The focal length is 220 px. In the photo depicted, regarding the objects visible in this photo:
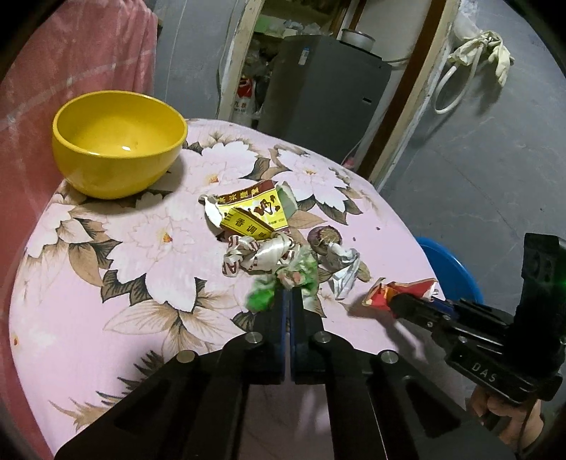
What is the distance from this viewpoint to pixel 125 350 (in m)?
0.09

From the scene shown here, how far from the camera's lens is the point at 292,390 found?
106 mm

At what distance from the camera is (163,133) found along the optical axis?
0.633ft

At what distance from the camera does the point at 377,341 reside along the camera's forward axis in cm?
15.2

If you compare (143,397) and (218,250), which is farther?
(218,250)

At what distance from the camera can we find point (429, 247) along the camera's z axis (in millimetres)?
454

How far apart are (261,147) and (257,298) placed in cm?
19.7

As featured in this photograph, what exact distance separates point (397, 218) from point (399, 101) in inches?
30.30

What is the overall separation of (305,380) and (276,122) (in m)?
1.28

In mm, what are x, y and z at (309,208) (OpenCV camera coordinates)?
(29, -33, 240)

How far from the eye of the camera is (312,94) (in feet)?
2.88

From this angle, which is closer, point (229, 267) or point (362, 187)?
point (229, 267)

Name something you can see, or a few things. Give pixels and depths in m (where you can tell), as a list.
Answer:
- yellow bowl (118, 141): 0.176 m
- green-and-white plastic wrapper (283, 283)

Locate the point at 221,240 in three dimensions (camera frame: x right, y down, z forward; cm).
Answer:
(-5.2, 0.2, 17.6)

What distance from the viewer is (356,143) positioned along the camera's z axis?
1.15m

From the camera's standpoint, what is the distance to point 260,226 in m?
0.17

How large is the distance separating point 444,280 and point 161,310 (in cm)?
60.8

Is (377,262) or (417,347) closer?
(417,347)
